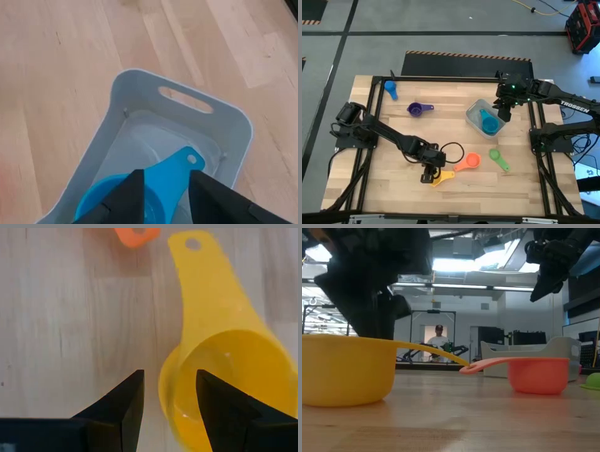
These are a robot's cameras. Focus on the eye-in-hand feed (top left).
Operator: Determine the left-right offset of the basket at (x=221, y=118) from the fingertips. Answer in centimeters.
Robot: 6.9 centimeters to the right.
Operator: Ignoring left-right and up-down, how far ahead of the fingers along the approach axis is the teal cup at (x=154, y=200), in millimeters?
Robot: Approximately 107 millimeters.
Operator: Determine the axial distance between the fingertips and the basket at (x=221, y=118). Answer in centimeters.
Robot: Approximately 15.0 centimeters.
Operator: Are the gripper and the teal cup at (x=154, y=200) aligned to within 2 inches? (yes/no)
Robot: No.
